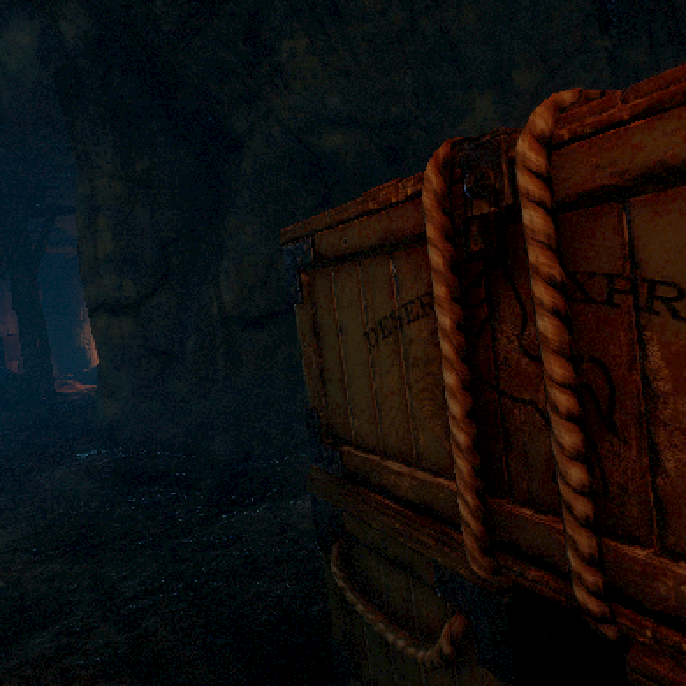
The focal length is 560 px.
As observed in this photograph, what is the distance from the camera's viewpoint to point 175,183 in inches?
268

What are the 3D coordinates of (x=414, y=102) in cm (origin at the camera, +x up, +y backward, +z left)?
(247, -575, -73)

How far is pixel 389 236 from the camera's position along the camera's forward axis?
1416 mm

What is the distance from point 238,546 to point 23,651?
4.01 feet

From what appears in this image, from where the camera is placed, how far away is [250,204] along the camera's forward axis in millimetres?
6155

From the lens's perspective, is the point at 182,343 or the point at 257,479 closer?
the point at 257,479

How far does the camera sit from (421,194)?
1.27 metres

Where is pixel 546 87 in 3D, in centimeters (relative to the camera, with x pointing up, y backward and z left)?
(238, -521, -188)

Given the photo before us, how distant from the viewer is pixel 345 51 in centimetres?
553

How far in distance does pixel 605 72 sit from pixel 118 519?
5.42m

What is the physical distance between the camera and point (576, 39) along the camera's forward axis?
16.0ft

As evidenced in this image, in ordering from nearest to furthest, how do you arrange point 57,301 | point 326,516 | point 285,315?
point 326,516 < point 285,315 < point 57,301

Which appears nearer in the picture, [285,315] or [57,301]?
[285,315]

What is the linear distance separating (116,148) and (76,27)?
137 cm

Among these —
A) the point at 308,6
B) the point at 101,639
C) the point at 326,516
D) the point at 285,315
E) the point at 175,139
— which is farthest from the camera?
the point at 175,139

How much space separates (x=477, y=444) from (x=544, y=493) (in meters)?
0.16

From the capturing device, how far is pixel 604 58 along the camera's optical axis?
4.80 m

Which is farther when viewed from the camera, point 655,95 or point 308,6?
point 308,6

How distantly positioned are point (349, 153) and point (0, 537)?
16.4 ft

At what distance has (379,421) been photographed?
1.64 metres

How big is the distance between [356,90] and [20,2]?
397cm

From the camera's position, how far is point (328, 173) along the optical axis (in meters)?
6.45

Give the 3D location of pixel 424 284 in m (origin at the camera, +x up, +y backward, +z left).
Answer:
(0.14, -1.36, -0.20)
